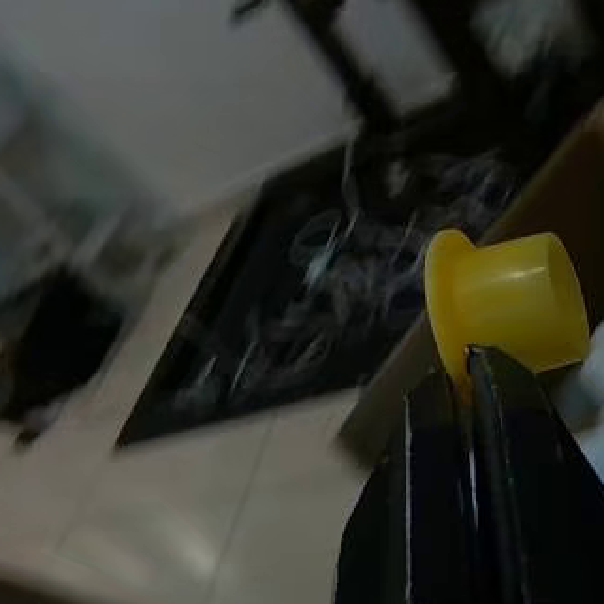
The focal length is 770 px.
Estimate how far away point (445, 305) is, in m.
0.123
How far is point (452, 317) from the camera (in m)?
0.122
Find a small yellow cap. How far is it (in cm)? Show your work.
Location: (508, 298)
Opposite edges: (430, 322), (577, 275)
Span in pixels = √((577 - 430)² + (322 - 275)²) = 154 px
Physical span ≈ 2.5 cm
Depth = focal length × physical span / span in pixels = 770 × 2.5 / 154 = 12.5 cm
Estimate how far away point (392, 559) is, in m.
0.072
